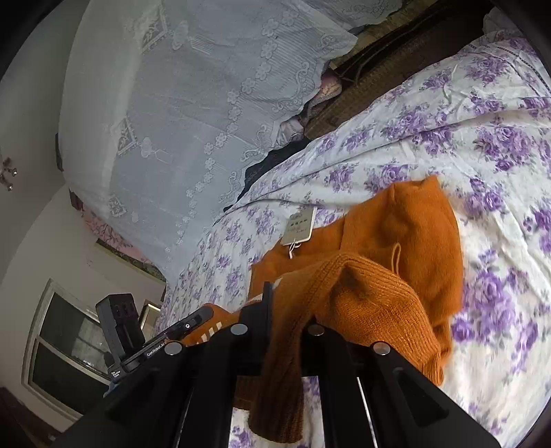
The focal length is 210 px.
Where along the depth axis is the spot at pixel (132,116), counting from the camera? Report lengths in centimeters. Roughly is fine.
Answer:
55 cm
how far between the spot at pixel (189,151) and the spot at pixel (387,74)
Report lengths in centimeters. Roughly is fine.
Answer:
65 cm
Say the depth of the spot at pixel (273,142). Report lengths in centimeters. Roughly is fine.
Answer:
59 cm
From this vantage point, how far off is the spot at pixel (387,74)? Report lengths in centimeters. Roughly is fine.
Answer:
34 cm
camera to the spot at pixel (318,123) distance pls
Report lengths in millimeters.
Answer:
491 mm
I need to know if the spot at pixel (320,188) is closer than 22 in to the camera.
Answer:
Yes
